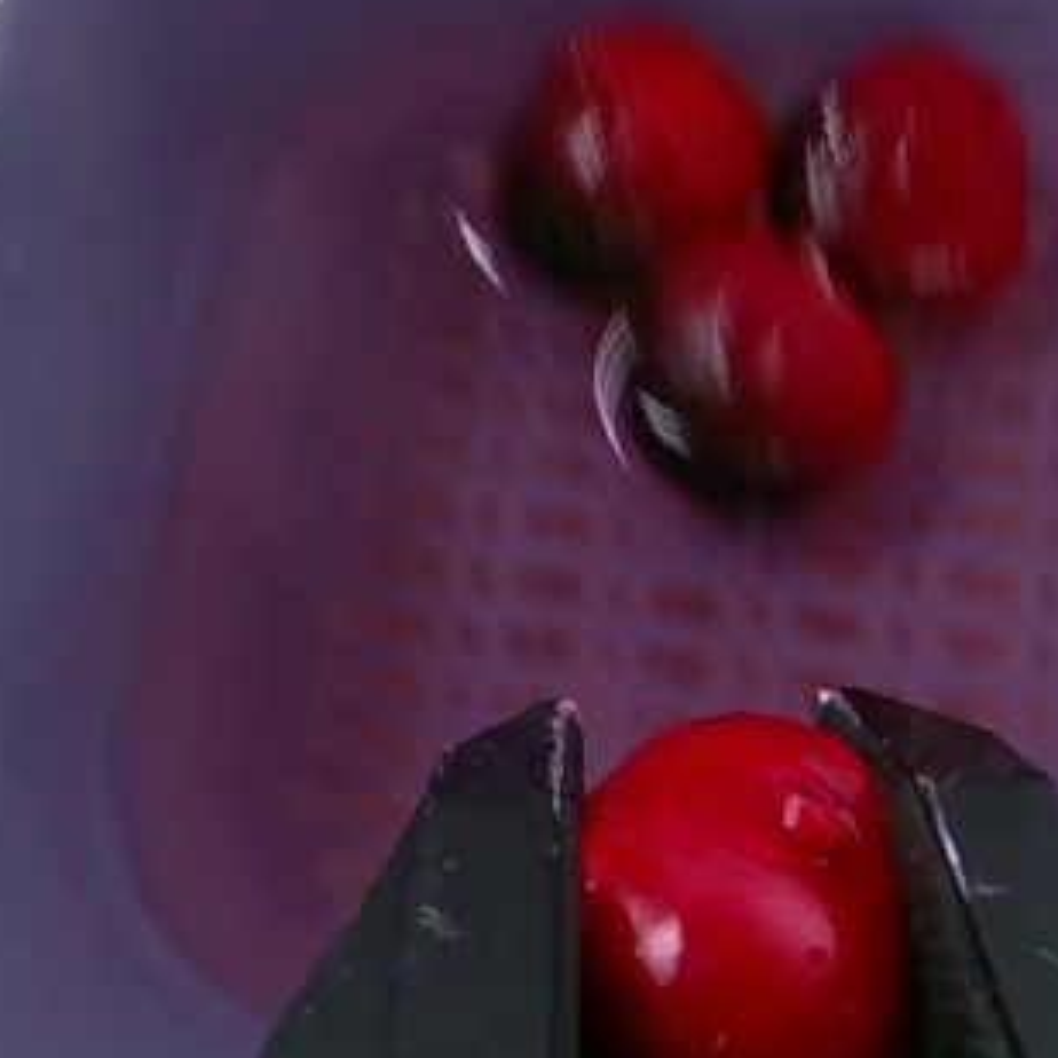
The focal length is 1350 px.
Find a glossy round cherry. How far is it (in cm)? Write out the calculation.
Pixel: (637, 156)
Opposite edges: (505, 217), (741, 83)
Size in the image = √((741 − 505)² + (217 − 83)²) = 271 px
Actual size ≈ 3.3 cm
Depth = focal length × actual size ÷ size in the image = 1350 × 3.3 ÷ 271 = 16.4 cm
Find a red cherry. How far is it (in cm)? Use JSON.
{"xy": [743, 939], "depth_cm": 6.9}
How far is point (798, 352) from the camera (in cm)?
15.0
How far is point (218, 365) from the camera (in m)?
0.176
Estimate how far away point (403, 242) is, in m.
0.178
